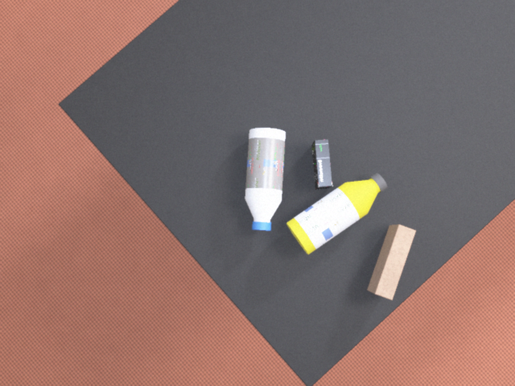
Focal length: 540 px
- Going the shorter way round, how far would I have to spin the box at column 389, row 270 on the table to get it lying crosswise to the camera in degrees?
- 70 degrees
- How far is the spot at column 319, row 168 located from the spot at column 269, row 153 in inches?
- 3.3 in
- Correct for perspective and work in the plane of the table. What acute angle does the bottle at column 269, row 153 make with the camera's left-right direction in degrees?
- 86 degrees
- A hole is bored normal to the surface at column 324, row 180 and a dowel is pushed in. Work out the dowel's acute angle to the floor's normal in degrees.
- 0 degrees
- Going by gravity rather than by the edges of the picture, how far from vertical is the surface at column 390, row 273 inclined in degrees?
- 90 degrees
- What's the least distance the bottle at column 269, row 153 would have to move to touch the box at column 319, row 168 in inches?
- 1.8 in
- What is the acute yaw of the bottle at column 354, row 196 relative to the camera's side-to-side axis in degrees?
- 34 degrees
